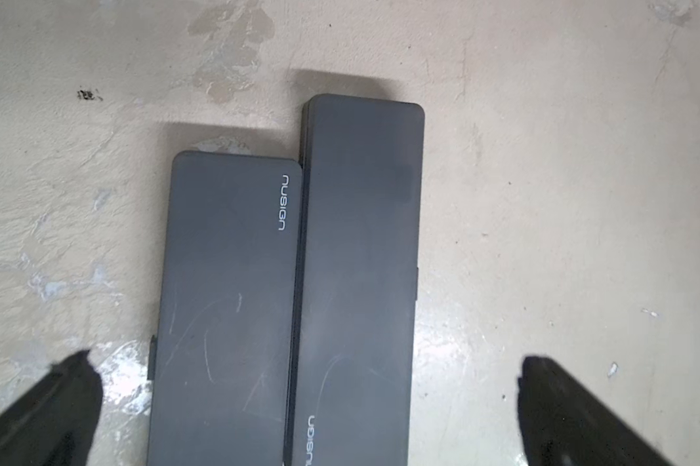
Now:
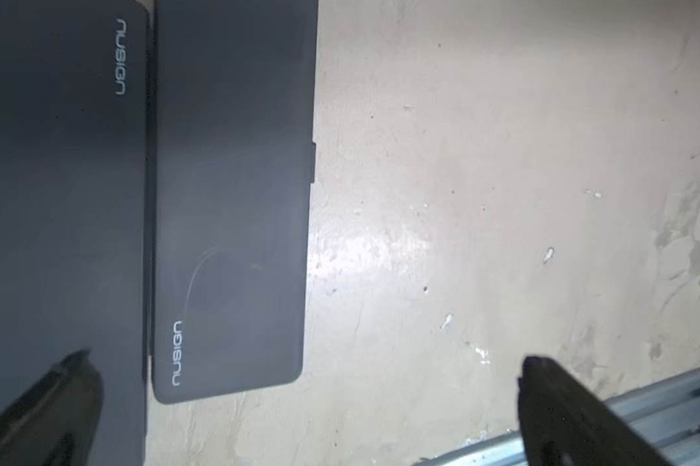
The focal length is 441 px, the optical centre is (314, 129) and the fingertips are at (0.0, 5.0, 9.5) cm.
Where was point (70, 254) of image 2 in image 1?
[238, 355]
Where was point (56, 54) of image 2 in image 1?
[241, 201]
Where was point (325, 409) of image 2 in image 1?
out of view
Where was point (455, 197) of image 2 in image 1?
[526, 313]
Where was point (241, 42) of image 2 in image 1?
[367, 191]
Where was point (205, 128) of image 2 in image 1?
[339, 257]
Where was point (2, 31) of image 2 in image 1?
[207, 185]
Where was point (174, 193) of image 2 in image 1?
[314, 308]
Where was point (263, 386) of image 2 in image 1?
out of view
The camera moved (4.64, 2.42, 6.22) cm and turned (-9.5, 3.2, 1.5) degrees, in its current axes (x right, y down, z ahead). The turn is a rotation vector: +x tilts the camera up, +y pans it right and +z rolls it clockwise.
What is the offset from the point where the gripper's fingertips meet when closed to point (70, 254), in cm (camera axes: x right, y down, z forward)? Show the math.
Match in image 1: (238, 355)
Lens distortion: small
With the camera's turn undone = (238, 355) rotated by (9.5, -3.2, -1.5) degrees = (223, 273)
Disparity in x = 223 - 70 = 153 px
Pixels from centre = 223 - 314 = -91 px
Depth = (focal length * move right - pixels from centre * move ahead) / disparity = (441 * 4.64 - (-91) * 6.22) / 153 = (2046.24 - (-566.02)) / 153 = 2612.26 / 153 = 17.1 cm
Right of the camera ≈ -9.4 cm
Down from the camera ≈ 4.6 cm
From the fingertips = (right, down, depth) - fingertips = (-9.4, 4.6, 17.1) - (0.0, 5.0, 9.5) = (-9.4, -0.4, 7.6) cm
Between the fingers? no
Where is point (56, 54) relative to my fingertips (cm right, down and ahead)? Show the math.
Match in image 1: (241, 201)
Lens distortion: small
With the camera's turn undone = (241, 201) rotated by (9.5, -3.2, -1.5) degrees = (218, 130)
Disparity in x = 218 - 56 = 162 px
Pixels from centre = 218 - 314 = -96 px
Depth = (focal length * move right - pixels from centre * move ahead) / disparity = (441 * 4.64 - (-96) * 6.22) / 162 = (2046.24 - (-597.12)) / 162 = 2643.36 / 162 = 16.3 cm
Right of the camera ≈ -9.5 cm
Down from the camera ≈ -2.6 cm
From the fingertips = (right, down, depth) - fingertips = (-9.5, -2.6, 16.3) - (0.0, 5.0, 9.5) = (-9.5, -7.6, 6.8) cm
Between the fingers? no
